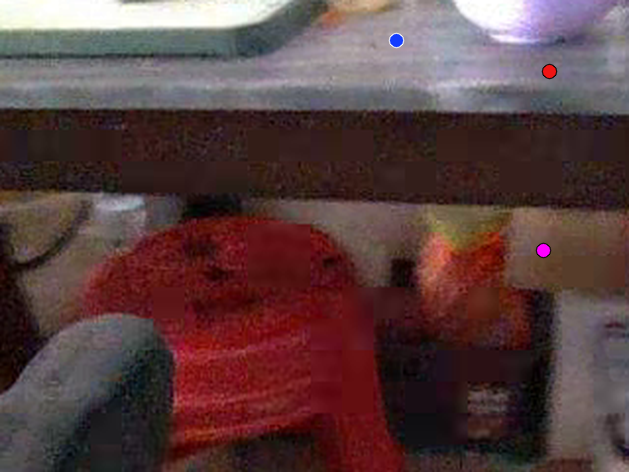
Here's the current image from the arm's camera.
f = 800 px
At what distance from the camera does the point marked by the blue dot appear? 63.9 centimetres
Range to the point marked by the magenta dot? 105.2 centimetres
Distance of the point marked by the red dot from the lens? 52.6 centimetres
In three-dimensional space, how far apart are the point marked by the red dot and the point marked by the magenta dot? 56.3 centimetres
